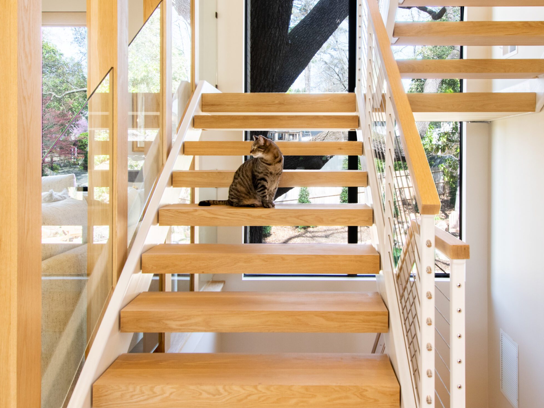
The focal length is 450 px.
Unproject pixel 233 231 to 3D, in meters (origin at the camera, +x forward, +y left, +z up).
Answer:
(4.50, 0.38, -0.27)

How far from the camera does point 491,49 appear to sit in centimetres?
432

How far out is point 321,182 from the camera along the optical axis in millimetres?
2780

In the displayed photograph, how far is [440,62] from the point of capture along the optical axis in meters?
2.95

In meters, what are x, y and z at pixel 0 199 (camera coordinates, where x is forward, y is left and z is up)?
(1.42, 0.81, 0.02)

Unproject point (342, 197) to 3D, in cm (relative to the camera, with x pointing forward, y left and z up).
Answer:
(472, -75, 7)

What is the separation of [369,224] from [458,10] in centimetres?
340

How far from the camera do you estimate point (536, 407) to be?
355 centimetres

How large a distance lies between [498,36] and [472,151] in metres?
2.16

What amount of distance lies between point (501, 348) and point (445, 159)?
2.00 metres

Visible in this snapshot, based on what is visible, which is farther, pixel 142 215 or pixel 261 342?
pixel 261 342

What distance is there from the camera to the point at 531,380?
3647 millimetres

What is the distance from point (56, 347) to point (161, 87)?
163 centimetres

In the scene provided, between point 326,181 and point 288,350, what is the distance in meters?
2.63

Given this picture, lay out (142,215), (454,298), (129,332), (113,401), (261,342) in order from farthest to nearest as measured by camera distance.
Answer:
(261,342) > (142,215) > (129,332) > (113,401) > (454,298)

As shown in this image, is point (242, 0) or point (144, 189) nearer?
point (144, 189)

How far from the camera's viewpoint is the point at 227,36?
15.1ft

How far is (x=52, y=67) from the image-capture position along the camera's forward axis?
165 inches

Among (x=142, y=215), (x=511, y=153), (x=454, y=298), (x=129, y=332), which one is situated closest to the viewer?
(x=454, y=298)

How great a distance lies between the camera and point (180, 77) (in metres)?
3.23

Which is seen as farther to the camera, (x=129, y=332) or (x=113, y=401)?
(x=129, y=332)

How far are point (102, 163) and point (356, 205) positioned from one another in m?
1.43

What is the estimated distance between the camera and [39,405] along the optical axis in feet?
5.04
